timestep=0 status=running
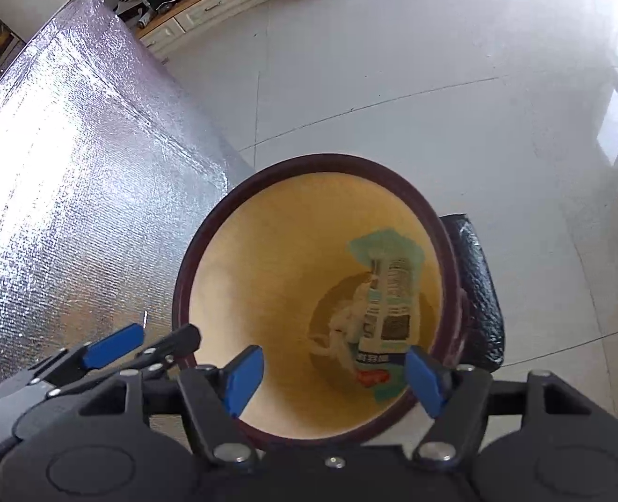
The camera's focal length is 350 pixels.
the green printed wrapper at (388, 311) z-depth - 0.363 m
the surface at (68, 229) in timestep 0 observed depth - 0.288 m
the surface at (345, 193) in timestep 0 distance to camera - 0.320 m
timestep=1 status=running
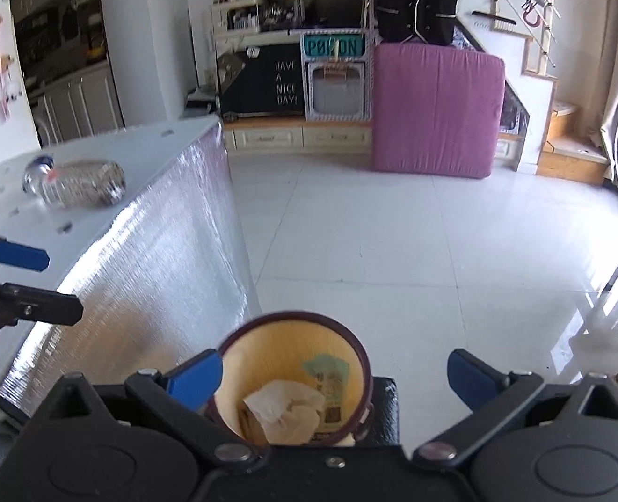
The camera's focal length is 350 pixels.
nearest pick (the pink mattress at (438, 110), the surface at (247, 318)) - the surface at (247, 318)
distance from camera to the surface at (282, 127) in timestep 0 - 1.082 m
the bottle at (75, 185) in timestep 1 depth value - 0.405 m
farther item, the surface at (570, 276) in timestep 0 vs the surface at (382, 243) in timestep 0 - the surface at (570, 276) in timestep 0
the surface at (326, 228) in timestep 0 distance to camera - 0.378 m
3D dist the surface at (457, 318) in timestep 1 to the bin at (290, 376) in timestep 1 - 0.770 m
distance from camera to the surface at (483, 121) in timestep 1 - 1.670 m
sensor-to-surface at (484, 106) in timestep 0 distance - 0.839 m
